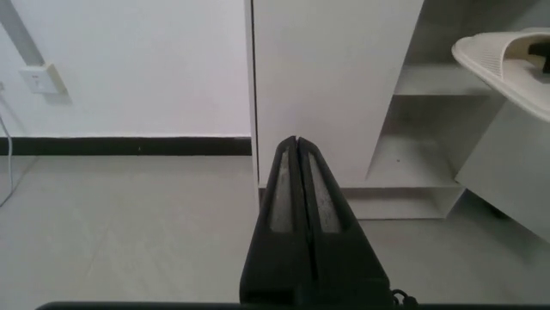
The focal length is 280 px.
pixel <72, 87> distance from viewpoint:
692 mm
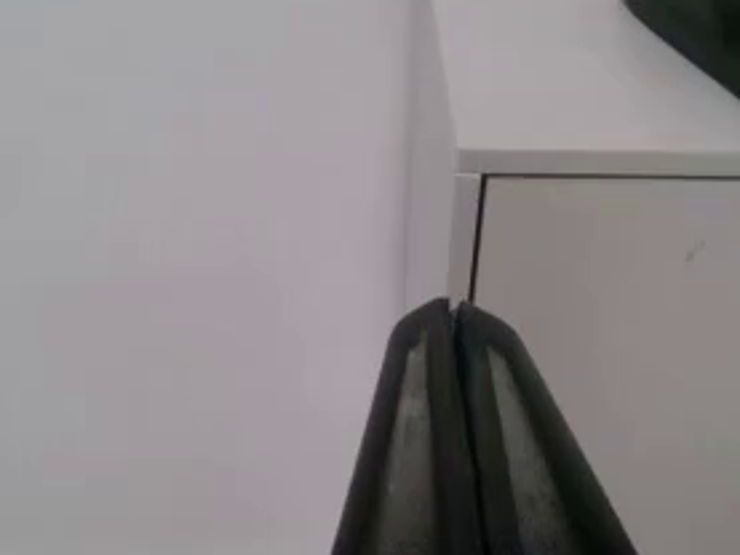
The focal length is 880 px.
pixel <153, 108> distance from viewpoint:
564 mm
